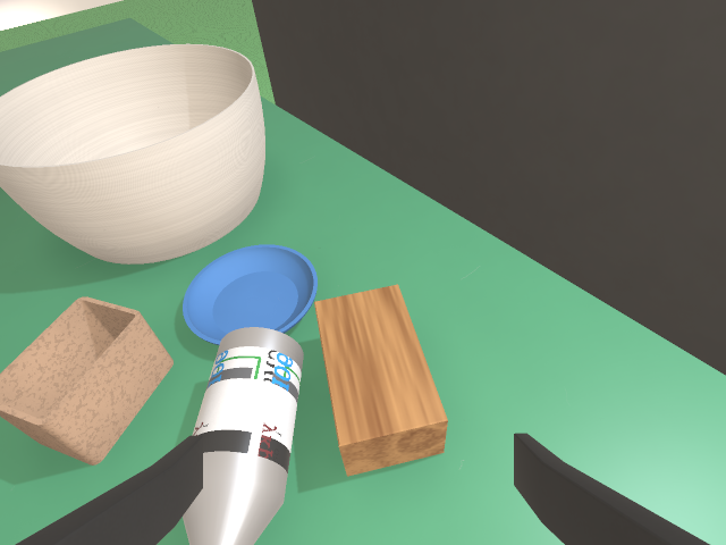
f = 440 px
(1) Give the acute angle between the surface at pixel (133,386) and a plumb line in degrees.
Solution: 0 deg
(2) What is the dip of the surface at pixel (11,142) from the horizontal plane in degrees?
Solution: 85 deg
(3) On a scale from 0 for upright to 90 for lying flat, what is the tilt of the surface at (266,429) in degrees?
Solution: 47 deg
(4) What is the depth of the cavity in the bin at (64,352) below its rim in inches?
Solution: 2.2 inches
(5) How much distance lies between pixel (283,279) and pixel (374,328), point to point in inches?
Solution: 5.1 inches
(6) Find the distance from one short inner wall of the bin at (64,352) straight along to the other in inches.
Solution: 3.1 inches
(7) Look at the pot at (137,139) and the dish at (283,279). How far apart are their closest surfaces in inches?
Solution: 1.4 inches
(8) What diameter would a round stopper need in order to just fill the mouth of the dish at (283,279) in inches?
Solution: 4.1 inches
